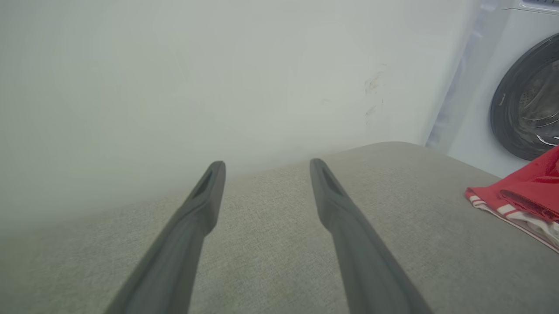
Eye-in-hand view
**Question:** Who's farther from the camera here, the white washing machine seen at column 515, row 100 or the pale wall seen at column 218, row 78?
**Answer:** white washing machine

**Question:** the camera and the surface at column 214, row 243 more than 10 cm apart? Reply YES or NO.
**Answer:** YES

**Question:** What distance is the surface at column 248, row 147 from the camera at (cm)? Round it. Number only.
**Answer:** 52

